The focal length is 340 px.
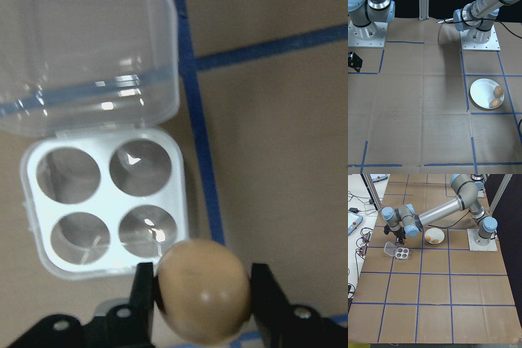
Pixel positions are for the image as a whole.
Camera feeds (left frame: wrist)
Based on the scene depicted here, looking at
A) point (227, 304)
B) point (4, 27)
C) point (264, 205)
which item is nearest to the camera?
point (227, 304)

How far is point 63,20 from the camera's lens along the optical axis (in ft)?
0.694

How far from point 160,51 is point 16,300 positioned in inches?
9.07

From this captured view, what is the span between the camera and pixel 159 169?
0.233 m

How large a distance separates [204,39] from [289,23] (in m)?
0.056

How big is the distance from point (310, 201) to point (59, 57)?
0.207 meters

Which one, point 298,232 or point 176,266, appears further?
point 298,232

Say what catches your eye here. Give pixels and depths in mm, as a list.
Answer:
- smooth tan egg (203,290): 132 mm

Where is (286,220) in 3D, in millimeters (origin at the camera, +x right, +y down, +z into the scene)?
(87, 36, 262)

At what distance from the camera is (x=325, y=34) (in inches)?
8.68

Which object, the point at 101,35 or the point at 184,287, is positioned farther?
the point at 101,35

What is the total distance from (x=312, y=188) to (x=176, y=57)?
13.9 cm

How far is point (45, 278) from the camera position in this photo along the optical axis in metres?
0.273

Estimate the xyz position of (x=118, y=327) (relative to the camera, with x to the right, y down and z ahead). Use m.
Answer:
(-0.017, 0.047, 0.102)

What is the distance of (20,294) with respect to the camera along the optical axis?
0.908 feet

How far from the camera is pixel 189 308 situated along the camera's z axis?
0.431 feet

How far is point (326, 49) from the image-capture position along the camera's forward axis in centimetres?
22.3

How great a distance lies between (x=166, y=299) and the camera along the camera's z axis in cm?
13.8
